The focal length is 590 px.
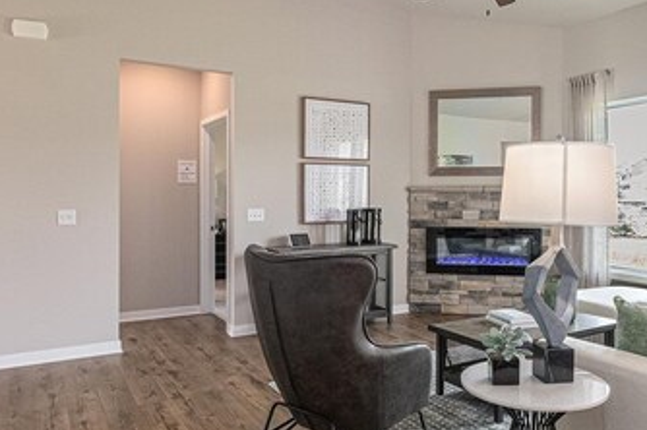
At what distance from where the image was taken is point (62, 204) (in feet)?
15.6

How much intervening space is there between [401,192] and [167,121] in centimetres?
253

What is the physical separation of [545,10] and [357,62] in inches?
77.7

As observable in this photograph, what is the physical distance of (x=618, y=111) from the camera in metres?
5.68

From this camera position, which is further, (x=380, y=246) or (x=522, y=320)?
(x=380, y=246)

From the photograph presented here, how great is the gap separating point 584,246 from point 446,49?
8.43 feet

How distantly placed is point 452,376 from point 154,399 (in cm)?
190

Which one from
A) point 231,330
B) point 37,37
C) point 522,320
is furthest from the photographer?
point 231,330

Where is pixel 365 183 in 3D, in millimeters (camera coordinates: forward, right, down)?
(6021, 451, -333)

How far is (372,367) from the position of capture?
2.41m

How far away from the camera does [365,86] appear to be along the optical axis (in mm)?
5977

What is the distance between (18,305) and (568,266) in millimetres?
4025

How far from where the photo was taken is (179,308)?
636 cm

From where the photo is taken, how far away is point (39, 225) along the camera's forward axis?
469cm

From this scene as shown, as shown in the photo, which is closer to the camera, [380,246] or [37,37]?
[37,37]

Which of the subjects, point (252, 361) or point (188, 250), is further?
point (188, 250)

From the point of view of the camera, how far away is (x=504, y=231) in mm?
6108

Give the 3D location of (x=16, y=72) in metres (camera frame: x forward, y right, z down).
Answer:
(4.57, -2.23, -1.05)

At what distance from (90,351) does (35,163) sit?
1.52 m

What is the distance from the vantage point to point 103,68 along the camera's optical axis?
485cm

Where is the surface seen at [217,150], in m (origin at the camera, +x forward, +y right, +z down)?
(6.37, -1.09, -0.70)

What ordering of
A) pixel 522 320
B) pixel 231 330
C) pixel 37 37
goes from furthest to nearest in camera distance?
pixel 231 330, pixel 37 37, pixel 522 320

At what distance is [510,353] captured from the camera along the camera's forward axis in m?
2.11
